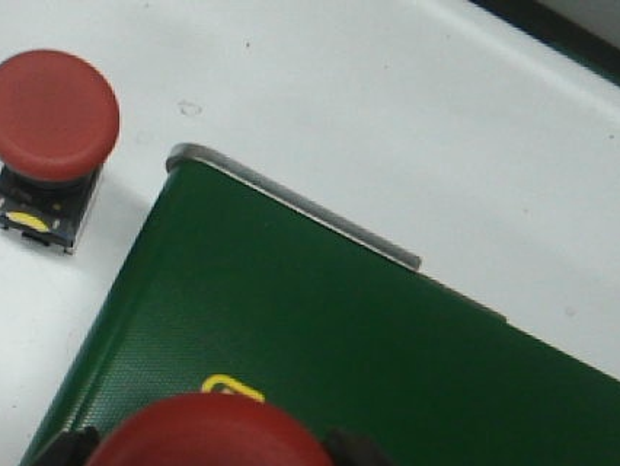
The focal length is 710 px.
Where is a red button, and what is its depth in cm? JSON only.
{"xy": [47, 108], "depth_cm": 19.7}
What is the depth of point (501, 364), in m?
0.214
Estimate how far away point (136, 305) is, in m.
0.195
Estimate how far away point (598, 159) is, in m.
0.324
